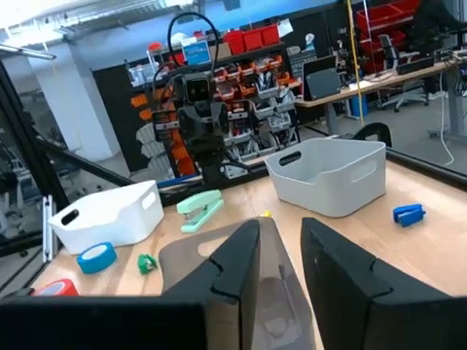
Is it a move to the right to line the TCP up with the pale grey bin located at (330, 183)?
yes
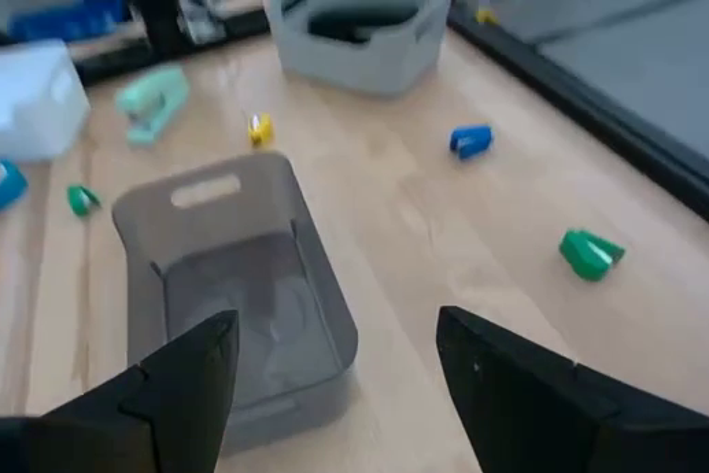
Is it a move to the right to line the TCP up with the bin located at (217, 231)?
no
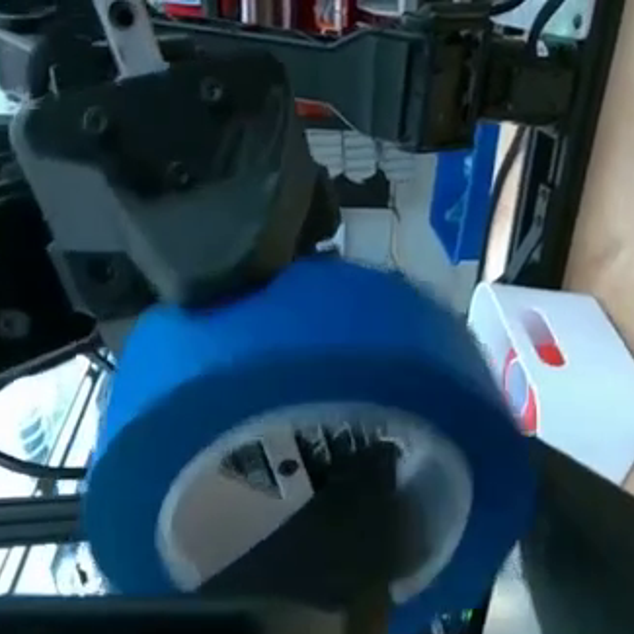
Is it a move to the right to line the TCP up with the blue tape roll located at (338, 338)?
no
